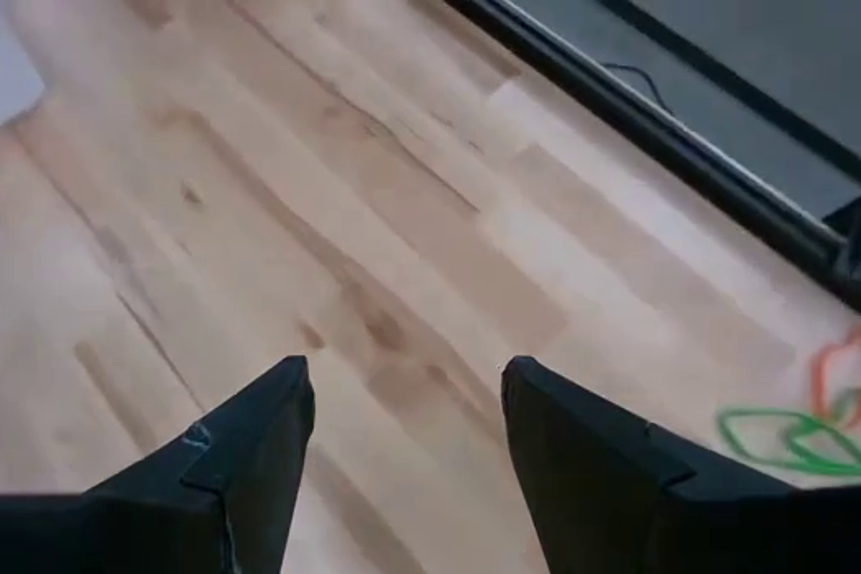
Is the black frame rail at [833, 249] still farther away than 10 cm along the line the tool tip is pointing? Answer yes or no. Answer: yes
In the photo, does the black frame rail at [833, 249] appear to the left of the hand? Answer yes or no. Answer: no
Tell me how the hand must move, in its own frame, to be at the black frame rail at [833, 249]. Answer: right by 29.7 cm; down by 3.9 cm; forward by 24.1 cm
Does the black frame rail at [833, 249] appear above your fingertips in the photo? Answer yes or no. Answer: yes
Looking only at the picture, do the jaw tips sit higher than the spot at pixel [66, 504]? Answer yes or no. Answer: yes
